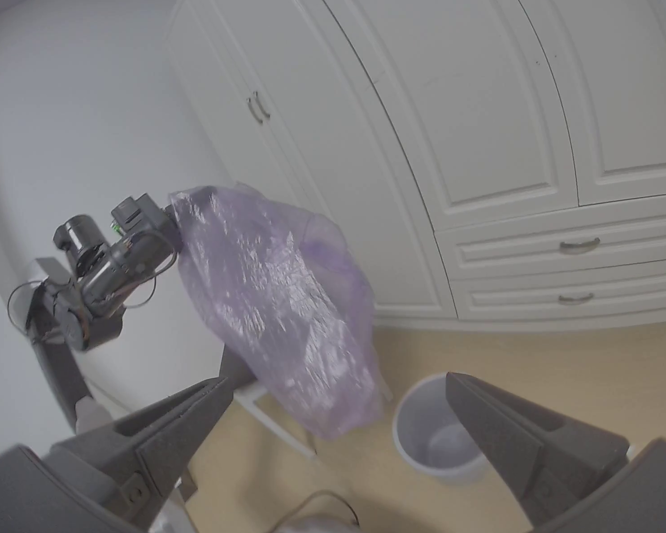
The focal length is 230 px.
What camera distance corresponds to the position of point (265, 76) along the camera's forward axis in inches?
24.14

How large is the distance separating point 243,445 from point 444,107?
4.401ft

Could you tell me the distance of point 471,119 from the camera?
42.5cm

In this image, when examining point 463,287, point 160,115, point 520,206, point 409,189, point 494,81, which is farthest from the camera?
point 160,115

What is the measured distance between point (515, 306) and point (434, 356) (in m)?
0.34

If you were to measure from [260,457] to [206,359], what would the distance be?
534 mm

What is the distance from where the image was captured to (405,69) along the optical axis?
1.409 feet

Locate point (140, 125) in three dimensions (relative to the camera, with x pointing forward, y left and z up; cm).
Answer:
(74.4, 86.1, 62.4)

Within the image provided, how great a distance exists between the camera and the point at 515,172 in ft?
1.43

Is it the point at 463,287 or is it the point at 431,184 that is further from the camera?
the point at 463,287

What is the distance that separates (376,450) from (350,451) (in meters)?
0.09

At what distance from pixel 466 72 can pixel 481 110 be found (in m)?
0.09

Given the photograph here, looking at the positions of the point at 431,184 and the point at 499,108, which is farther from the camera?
the point at 431,184

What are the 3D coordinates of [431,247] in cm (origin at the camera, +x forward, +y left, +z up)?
(68.9, -30.6, 5.7)

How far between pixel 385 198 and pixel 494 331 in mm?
620

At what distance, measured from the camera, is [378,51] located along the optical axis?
16.83 inches

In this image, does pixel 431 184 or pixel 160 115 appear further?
pixel 160 115

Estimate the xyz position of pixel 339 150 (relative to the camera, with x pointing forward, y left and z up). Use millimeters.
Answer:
(659, -21, 350)

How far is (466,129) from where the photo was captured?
0.45m

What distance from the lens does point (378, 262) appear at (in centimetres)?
84.8

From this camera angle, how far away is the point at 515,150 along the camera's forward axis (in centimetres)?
40.7

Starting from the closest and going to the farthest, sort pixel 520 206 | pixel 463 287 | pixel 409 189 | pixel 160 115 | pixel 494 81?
pixel 494 81
pixel 520 206
pixel 409 189
pixel 463 287
pixel 160 115

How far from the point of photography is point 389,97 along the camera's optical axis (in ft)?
1.61
